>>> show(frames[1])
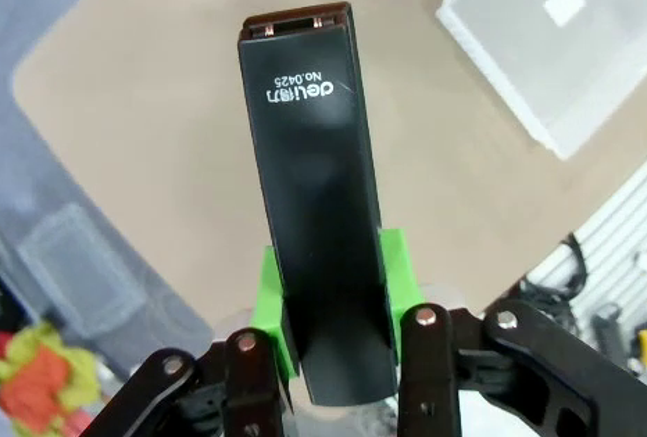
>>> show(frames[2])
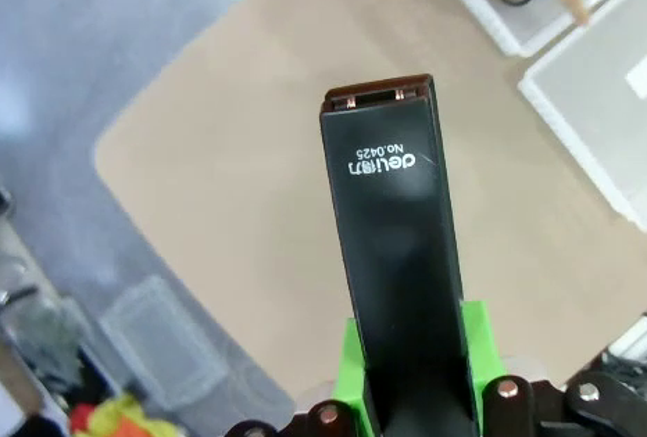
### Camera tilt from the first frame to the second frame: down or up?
up

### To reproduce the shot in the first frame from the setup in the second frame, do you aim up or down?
down

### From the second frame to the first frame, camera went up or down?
down

